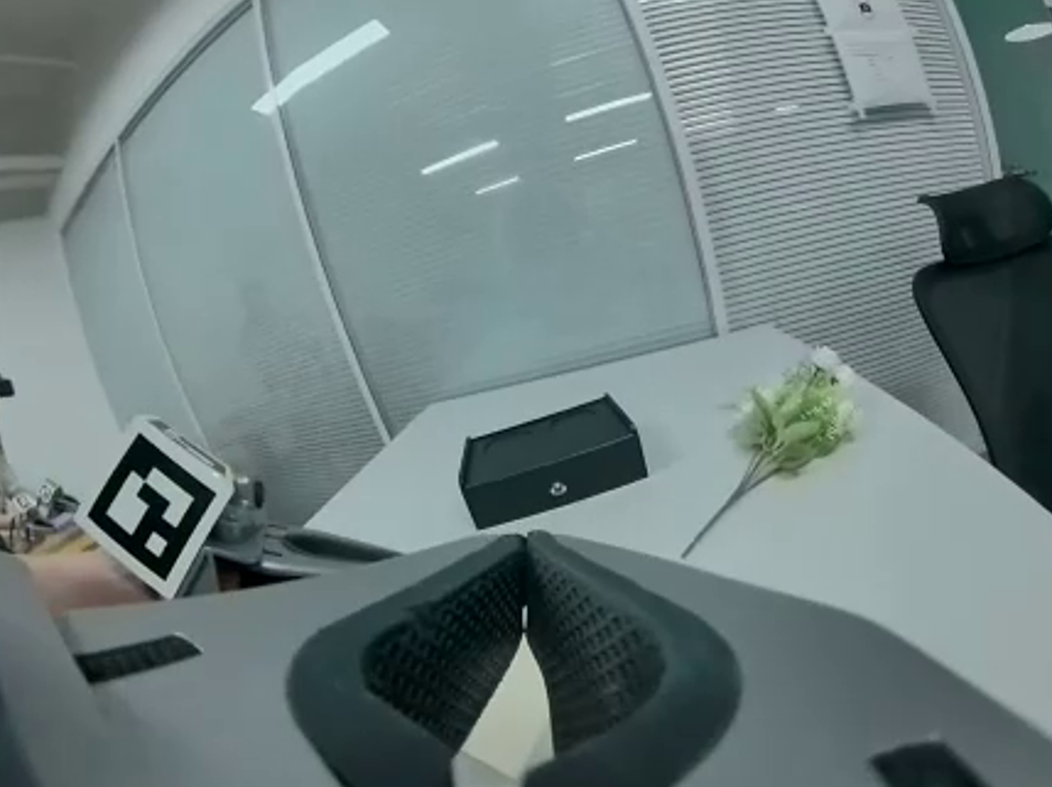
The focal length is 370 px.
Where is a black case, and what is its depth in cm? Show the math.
Pixel: (579, 452)
Edges: (461, 490), (636, 433)
Apparent size = √((636 − 461)² + (490 − 433)²) = 184 px
Actual size ≈ 24.0 cm
Distance = focal length × actual size ÷ apparent size = 370 × 24.0 ÷ 184 = 48.3 cm
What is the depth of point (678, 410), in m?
0.634
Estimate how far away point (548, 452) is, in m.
0.497
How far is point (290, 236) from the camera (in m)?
1.096
